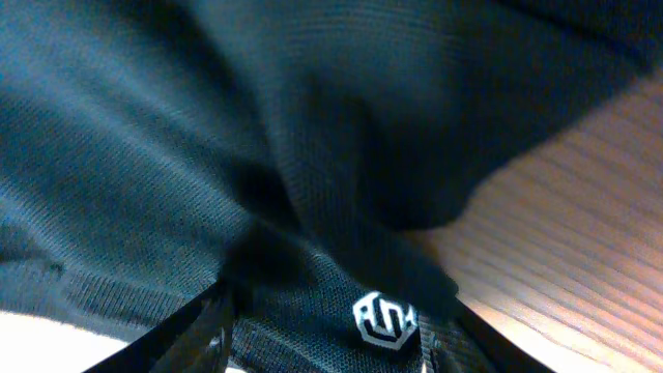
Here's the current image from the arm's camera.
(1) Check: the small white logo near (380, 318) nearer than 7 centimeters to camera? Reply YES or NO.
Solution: NO
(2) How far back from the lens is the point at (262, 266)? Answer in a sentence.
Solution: In camera coordinates, the point at (262, 266) has a depth of 9.1 centimeters.
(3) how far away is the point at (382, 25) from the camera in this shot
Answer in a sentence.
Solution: The depth of the point at (382, 25) is 7.0 centimeters.
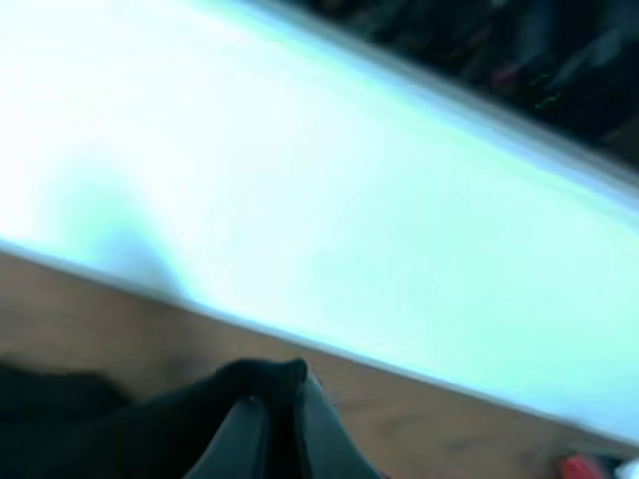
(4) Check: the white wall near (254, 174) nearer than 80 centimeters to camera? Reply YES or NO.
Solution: YES
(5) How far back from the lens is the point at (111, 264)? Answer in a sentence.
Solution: In camera coordinates, the point at (111, 264) has a depth of 53.1 centimeters.
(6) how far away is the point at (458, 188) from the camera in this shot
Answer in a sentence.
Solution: The depth of the point at (458, 188) is 45.5 centimeters.
